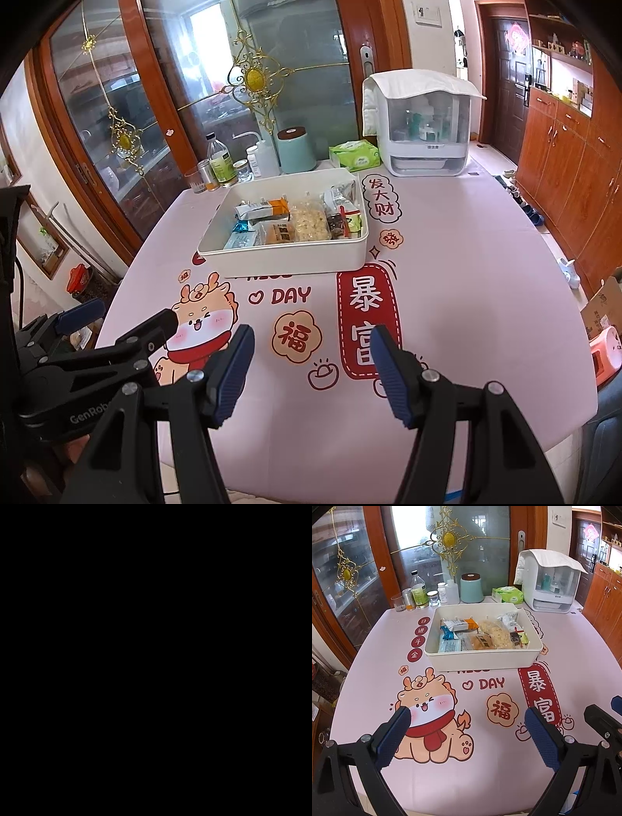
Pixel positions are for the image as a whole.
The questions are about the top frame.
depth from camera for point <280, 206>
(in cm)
53.4 centimeters
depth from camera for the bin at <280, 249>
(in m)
0.383 meters
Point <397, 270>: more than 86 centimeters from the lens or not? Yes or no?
no
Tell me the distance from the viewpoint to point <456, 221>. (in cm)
45.7 centimeters
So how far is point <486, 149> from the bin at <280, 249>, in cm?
318.6 centimeters
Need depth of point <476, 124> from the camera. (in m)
2.098 meters
